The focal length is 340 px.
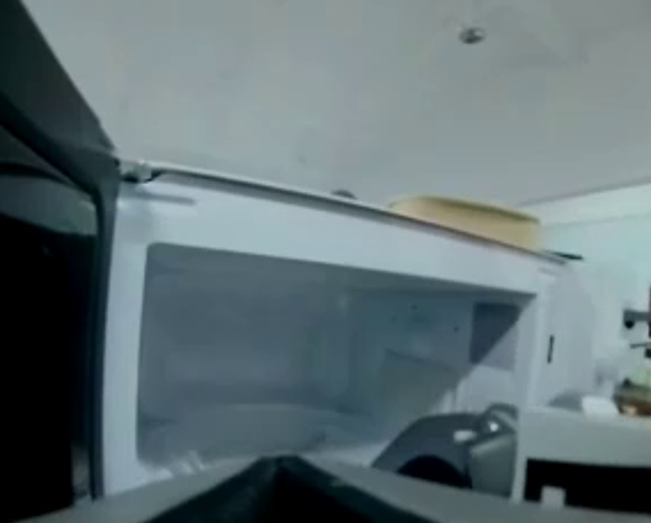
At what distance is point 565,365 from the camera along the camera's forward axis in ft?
0.929

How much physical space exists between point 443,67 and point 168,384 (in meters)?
3.758

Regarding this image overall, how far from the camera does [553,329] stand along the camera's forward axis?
287 mm

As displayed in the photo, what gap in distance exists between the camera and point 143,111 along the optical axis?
3.523m

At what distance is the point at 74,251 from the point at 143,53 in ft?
12.092

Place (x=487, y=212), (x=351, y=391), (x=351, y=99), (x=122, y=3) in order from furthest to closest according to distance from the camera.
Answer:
(x=351, y=99) > (x=122, y=3) > (x=351, y=391) > (x=487, y=212)

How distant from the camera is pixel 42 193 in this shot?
64mm

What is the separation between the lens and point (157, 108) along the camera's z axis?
351.2cm

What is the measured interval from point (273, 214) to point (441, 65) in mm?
3751

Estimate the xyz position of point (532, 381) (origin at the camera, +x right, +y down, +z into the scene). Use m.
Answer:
(0.184, 0.101, 0.278)

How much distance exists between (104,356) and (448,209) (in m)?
0.300

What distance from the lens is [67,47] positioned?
95.10 inches

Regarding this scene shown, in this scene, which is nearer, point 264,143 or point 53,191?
point 53,191

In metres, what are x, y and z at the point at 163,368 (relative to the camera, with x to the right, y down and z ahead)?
(-0.186, 0.124, 0.361)

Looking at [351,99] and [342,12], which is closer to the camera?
[342,12]

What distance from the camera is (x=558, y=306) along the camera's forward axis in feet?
0.948

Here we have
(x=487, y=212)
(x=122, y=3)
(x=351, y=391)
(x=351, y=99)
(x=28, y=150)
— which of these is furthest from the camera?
(x=351, y=99)

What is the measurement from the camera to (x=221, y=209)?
0.142 meters

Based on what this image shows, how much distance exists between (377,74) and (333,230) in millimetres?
3672

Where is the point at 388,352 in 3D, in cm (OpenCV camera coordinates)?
(7.8, 10.8, 41.3)

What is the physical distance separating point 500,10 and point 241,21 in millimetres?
2182

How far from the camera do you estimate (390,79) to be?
335.8 cm

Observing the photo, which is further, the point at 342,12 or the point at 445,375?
the point at 342,12
